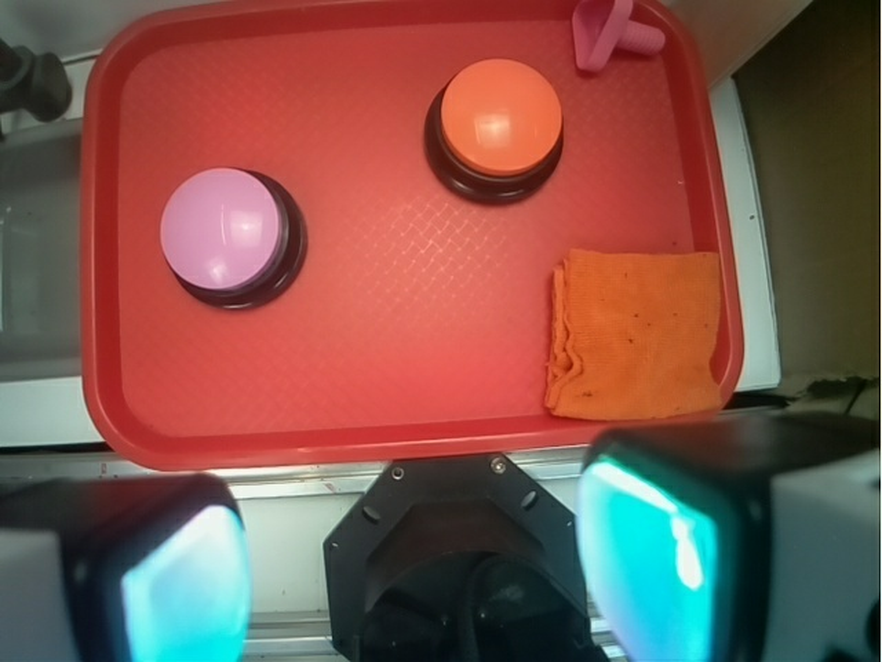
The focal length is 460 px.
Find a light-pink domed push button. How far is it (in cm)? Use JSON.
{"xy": [228, 231], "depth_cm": 25.3}
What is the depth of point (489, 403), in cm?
28.7
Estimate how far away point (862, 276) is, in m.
0.240
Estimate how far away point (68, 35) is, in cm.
29.7
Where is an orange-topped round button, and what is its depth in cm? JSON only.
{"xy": [494, 117], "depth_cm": 24.6}
